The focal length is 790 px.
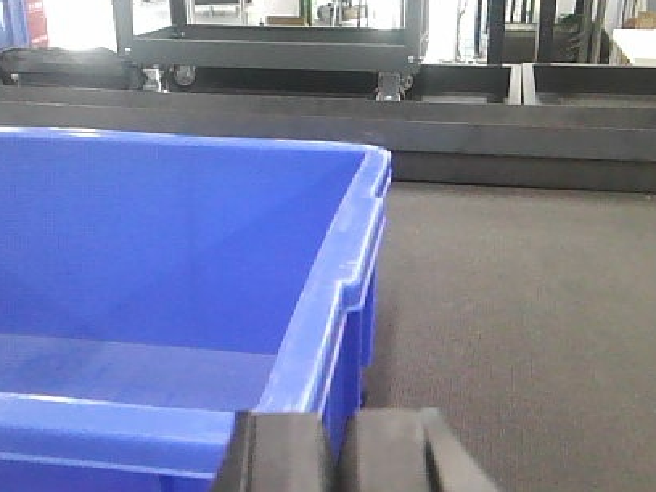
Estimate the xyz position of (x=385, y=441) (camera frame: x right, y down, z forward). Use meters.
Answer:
(0.007, 0.025, 0.101)

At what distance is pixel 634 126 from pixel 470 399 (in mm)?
557

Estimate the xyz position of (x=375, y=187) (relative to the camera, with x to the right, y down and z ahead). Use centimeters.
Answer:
(2.8, -3.5, 47.2)

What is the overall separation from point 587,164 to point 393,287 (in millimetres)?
377

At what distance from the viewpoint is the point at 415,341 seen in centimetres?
64.3

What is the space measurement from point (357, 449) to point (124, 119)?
1060 mm

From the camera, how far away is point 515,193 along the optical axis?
0.984 m

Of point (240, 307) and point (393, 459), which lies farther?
point (240, 307)

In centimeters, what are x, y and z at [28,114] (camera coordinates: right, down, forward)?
(-42.7, -18.7, 114.0)

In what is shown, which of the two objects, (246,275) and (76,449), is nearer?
(76,449)

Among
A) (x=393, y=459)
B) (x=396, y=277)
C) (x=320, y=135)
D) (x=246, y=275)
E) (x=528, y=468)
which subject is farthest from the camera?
(x=320, y=135)

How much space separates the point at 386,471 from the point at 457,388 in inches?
19.46

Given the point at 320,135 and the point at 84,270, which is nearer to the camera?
the point at 84,270

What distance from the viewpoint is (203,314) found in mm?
600

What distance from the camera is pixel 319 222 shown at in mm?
560

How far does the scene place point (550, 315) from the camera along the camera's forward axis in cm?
68.0

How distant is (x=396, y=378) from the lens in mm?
593

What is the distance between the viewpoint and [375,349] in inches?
24.76

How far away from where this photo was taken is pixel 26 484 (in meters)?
0.273

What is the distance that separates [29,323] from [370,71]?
48.67 inches

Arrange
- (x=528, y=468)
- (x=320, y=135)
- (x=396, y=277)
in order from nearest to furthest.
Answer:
(x=528, y=468)
(x=396, y=277)
(x=320, y=135)

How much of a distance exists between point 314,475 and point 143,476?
0.183 metres

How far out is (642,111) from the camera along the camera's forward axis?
1.018 metres
